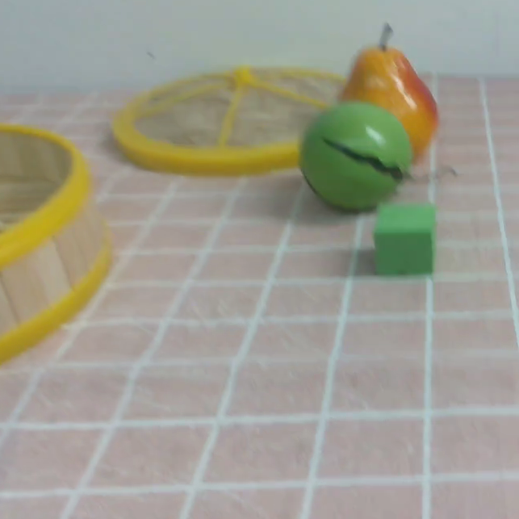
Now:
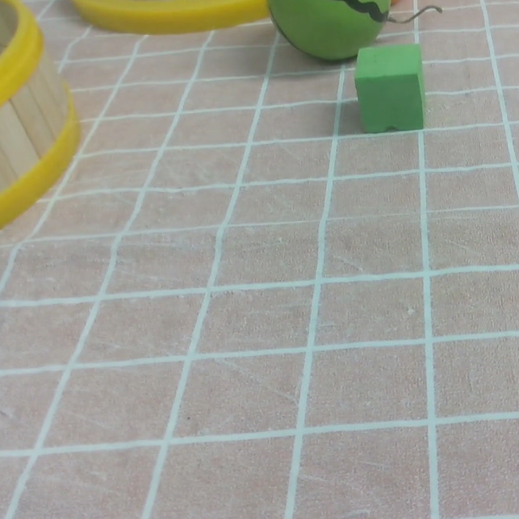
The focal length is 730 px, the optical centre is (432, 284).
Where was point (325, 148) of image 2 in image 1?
[340, 289]
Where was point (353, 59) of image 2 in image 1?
[372, 210]
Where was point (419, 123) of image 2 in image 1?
[428, 270]
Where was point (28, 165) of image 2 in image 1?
[60, 294]
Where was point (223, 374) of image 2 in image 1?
[225, 505]
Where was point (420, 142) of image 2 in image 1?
[429, 288]
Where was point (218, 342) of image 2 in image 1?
[223, 473]
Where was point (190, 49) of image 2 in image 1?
[222, 192]
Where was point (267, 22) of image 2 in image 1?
[296, 172]
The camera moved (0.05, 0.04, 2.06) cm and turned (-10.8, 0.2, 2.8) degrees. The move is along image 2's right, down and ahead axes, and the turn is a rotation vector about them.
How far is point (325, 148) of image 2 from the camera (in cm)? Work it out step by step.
Match in image 1: (340, 289)
Lens distortion: small
With the camera's turn undone = (340, 289) rotated by (10.8, -0.2, -2.8) degrees = (333, 155)
Parallax in x = 333 - 325 = 8 px, too small to triangulate
Depth by eye ≈ 40.7 cm
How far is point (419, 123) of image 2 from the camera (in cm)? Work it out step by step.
Match in image 1: (428, 270)
Lens distortion: small
With the camera's turn undone = (428, 270) rotated by (10.8, -0.2, -2.8) degrees = (421, 131)
Parallax in y = 131 - 123 = 8 px, too small to triangulate
Depth by eye ≈ 41.4 cm
